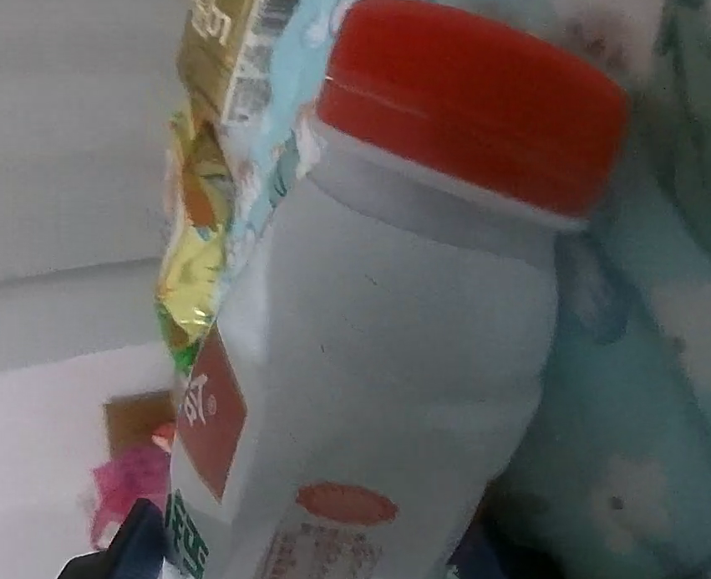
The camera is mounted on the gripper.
Along the camera's depth axis, how much farther is point x=60, y=367 than point x=292, y=453?
A: 230.3 cm
B: 44.5 cm
C: 133.1 cm
D: 77.0 cm
D: 77.0 cm
Let me check the distance from point x=334, y=491 to point x=12, y=412.
A: 188.8 cm
B: 95.7 cm
B: 95.7 cm
Need to know the nearer one: point x=12, y=412 or point x=63, y=97.
A: point x=63, y=97
B: point x=12, y=412
A: point x=63, y=97
